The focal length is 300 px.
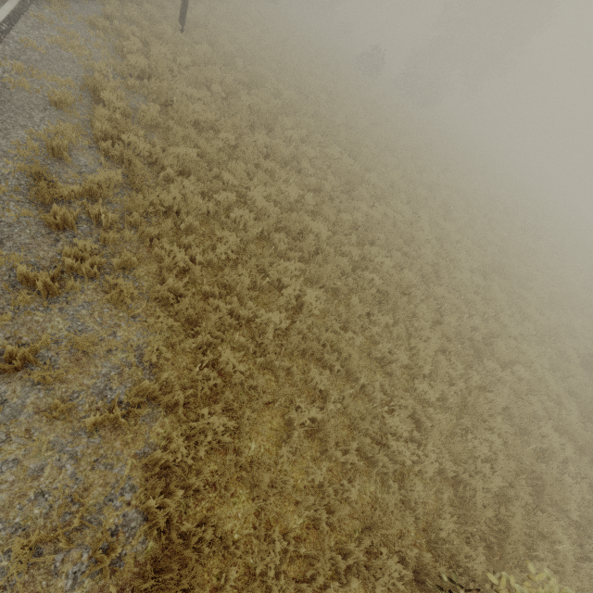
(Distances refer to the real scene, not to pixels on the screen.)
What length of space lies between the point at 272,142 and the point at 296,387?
8.96 m

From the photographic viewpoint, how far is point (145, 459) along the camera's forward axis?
3660mm

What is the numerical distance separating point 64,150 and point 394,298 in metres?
8.25

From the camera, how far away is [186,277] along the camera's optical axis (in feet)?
18.4

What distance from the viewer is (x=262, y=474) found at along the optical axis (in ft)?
13.2

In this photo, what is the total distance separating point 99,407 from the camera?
3.88m

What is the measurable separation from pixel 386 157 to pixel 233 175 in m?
11.2

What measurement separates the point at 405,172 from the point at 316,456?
16.1 metres

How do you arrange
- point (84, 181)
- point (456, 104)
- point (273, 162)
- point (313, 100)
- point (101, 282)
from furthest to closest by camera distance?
point (456, 104), point (313, 100), point (273, 162), point (84, 181), point (101, 282)

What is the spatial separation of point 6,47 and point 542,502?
16212 mm

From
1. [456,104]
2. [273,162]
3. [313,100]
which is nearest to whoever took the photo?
[273,162]

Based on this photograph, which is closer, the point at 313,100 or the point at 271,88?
the point at 271,88

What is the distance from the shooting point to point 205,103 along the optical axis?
10531 millimetres

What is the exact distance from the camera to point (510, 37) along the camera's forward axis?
33.4 m

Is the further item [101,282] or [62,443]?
[101,282]

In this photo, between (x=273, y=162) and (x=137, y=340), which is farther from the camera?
(x=273, y=162)

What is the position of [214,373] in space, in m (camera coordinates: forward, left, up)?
(4.46, 1.23, -1.16)

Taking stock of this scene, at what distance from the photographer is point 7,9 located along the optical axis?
823cm

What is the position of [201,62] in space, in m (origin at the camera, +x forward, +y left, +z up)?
(12.87, 4.12, 10.15)

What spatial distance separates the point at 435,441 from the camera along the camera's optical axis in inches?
225

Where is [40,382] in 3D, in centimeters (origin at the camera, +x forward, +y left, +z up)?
(375, 324, -108)

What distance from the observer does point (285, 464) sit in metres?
4.34
